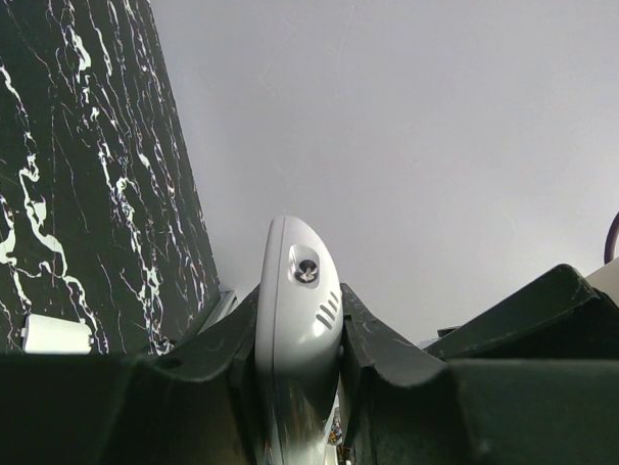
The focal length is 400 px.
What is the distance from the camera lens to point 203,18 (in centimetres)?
70.4

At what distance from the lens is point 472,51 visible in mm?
703

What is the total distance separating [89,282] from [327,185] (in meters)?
0.487

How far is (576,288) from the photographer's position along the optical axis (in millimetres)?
179

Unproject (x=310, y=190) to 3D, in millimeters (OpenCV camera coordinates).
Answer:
(1, -80, 762)

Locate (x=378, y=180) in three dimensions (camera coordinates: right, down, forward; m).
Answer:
(0.130, -0.098, 0.754)

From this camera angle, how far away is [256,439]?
0.092 meters

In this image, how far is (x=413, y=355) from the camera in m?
0.079

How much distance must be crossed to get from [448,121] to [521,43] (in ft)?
0.578

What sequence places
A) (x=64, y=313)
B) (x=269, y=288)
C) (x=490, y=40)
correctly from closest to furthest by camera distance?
(x=269, y=288), (x=64, y=313), (x=490, y=40)

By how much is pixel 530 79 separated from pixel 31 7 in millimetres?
737

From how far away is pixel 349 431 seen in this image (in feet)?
0.291

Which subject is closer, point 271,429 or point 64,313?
point 271,429

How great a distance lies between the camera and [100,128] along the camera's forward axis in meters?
0.419

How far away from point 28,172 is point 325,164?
517 mm

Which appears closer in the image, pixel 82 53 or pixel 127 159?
pixel 82 53

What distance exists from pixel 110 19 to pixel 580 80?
0.759 metres

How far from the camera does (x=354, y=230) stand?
77.5 centimetres

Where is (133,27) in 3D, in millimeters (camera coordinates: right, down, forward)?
(-246, -287, 554)

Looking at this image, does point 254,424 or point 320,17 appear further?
point 320,17

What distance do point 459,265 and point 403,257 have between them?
11.1cm

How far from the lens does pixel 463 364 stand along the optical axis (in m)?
0.035

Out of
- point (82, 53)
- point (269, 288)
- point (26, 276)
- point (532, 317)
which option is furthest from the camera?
point (82, 53)
